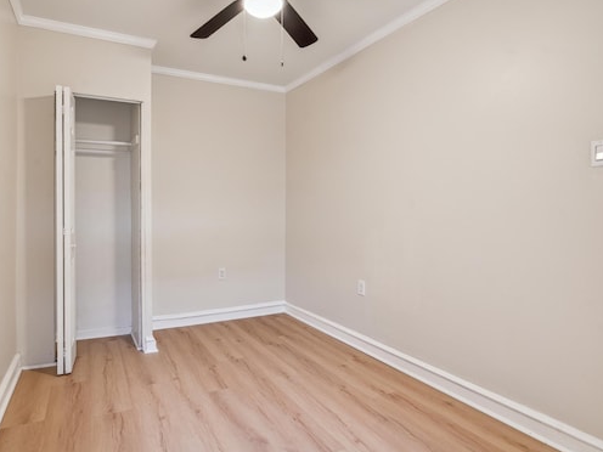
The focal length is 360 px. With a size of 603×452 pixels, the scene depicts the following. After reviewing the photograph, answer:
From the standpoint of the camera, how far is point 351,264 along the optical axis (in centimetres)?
317

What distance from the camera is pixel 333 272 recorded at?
133 inches

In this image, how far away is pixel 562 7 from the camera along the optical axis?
1.85 metres

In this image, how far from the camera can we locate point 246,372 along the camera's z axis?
2.57 m

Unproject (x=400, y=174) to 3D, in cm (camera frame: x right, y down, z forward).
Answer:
(71, -38, 271)

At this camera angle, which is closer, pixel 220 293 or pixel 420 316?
pixel 420 316

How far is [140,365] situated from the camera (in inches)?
103

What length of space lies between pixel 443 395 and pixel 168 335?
230cm

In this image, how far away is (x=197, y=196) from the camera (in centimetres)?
361

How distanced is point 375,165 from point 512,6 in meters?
1.25

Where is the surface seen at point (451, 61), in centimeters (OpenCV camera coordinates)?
(93, -103, 235)

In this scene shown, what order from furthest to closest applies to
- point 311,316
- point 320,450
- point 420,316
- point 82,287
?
point 311,316 → point 82,287 → point 420,316 → point 320,450

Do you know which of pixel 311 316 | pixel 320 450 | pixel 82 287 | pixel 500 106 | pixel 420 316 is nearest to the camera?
pixel 320 450

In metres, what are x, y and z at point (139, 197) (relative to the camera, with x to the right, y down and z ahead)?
(-1.33, -0.23, 2.81)

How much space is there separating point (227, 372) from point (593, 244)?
2.24 metres

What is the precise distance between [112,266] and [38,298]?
75 centimetres

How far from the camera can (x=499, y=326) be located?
83.7 inches

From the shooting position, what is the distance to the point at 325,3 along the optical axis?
7.88ft

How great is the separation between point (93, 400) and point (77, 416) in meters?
0.17

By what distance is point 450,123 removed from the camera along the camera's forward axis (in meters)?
2.36

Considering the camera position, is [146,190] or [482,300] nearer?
[482,300]

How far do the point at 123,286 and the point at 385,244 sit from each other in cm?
240

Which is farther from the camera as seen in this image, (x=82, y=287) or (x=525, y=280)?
(x=82, y=287)
